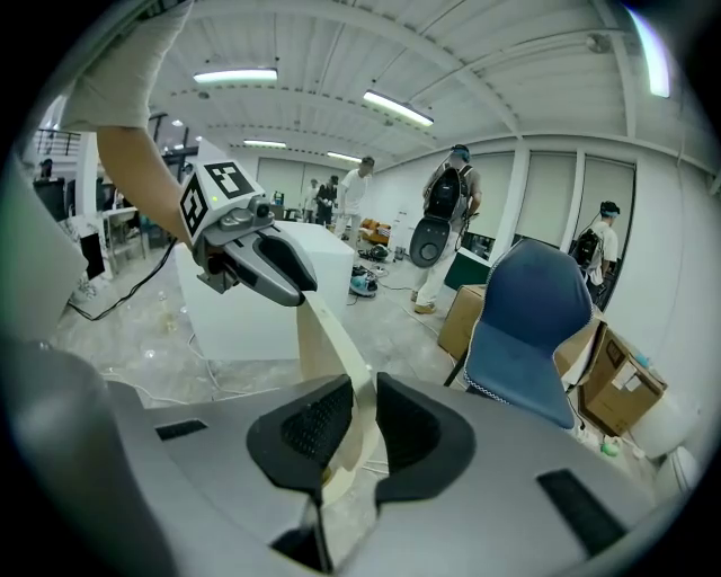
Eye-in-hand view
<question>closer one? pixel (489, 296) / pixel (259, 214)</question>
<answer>pixel (259, 214)</answer>
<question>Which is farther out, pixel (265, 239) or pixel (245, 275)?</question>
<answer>pixel (265, 239)</answer>
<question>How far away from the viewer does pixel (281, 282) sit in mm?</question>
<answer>174</answer>
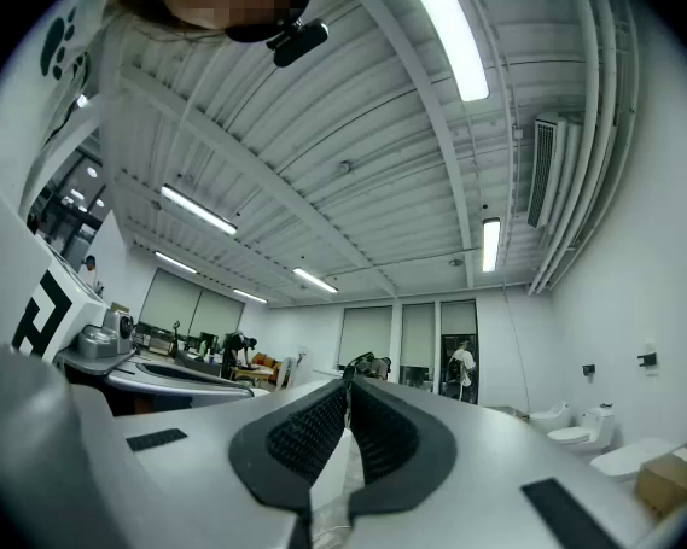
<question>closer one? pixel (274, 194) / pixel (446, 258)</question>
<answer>pixel (274, 194)</answer>
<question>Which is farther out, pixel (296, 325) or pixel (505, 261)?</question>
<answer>pixel (296, 325)</answer>
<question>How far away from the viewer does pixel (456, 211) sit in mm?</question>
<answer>1858</answer>
